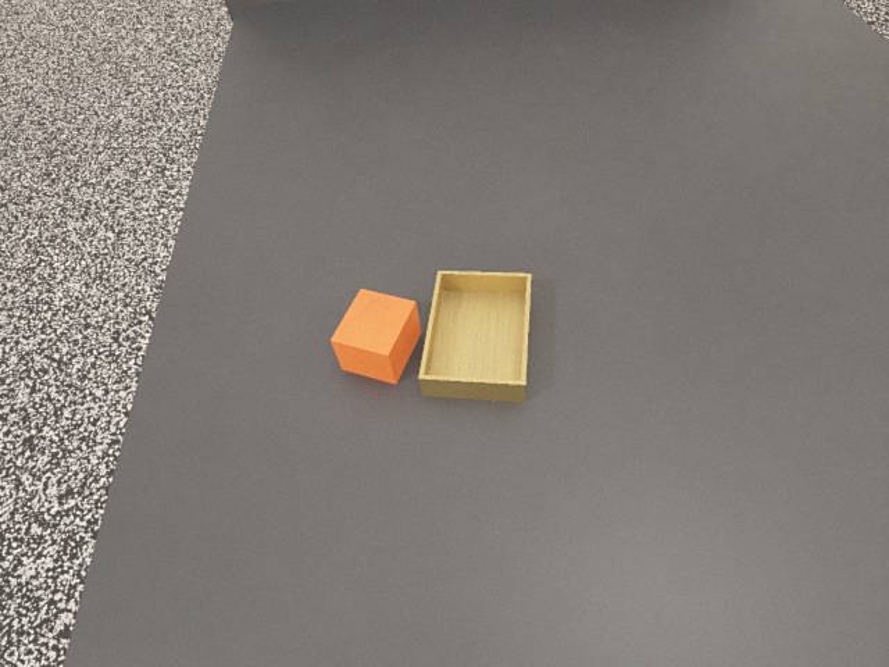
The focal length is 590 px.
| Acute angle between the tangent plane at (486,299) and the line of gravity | 88 deg |
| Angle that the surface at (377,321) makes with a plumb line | 90 deg |
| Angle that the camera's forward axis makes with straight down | 38 deg |
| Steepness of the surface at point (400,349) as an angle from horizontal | 89 deg |
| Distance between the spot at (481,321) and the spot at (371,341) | 3 inches |
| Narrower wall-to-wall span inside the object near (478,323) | 2 inches |
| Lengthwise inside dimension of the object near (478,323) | 3 inches |
